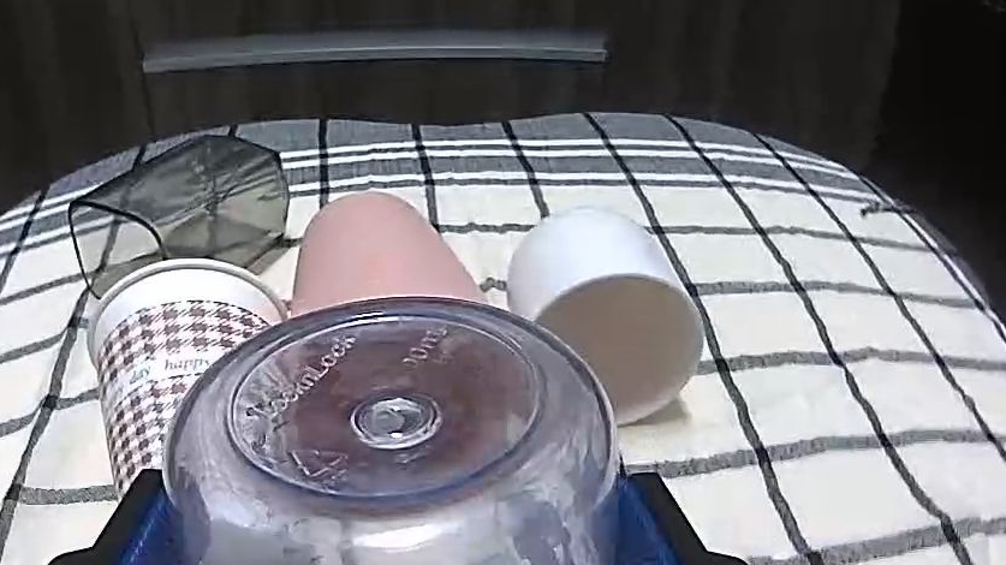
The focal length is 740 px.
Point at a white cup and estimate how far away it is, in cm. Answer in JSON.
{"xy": [596, 278], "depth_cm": 23.6}
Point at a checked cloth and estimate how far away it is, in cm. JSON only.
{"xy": [863, 435], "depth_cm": 25.1}
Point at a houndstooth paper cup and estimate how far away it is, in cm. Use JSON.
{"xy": [168, 321], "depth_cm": 22.0}
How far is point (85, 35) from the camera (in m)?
0.87
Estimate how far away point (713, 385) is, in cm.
28.3
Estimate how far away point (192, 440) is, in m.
0.10
